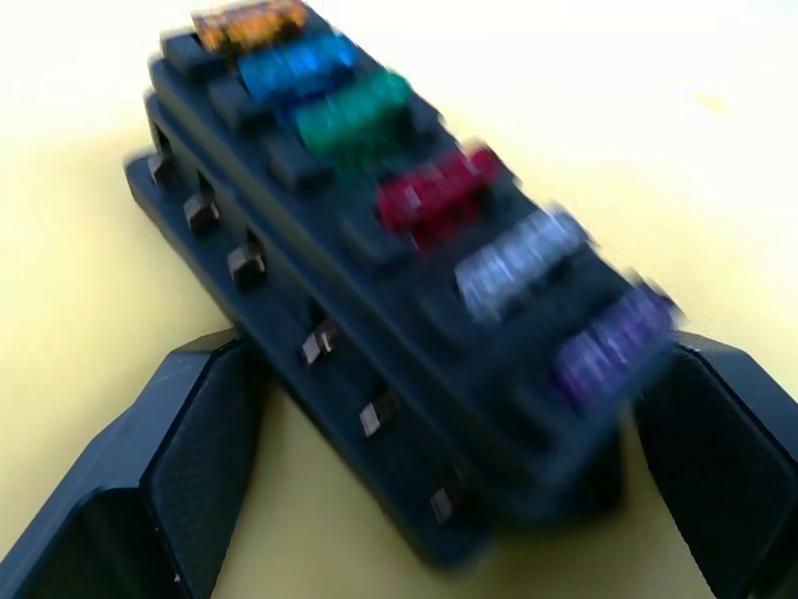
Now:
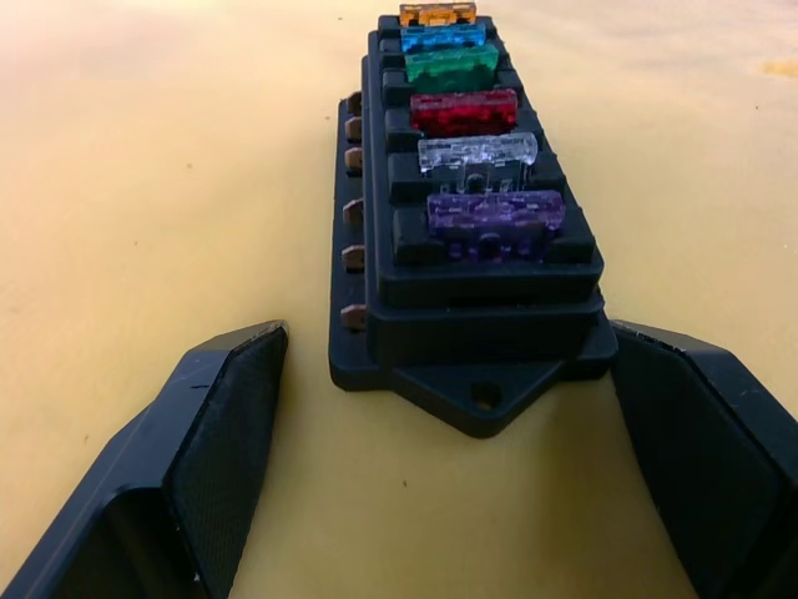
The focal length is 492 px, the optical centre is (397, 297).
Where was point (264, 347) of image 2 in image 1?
on the gripper
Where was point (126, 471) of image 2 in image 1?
on the gripper
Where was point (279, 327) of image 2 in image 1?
on the gripper
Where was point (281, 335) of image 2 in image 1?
on the gripper
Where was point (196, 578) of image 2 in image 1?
on the gripper
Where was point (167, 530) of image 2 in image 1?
on the gripper
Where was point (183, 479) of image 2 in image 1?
on the gripper
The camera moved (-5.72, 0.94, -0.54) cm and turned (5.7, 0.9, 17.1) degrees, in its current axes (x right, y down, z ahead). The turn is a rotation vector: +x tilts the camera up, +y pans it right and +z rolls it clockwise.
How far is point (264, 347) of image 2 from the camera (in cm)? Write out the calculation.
In image 1: it moves with the camera, so can't triangulate
Estimated depth ≈ 8.8 cm
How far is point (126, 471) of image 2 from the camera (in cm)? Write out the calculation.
In image 1: it moves with the camera, so can't triangulate
Estimated depth ≈ 5.7 cm
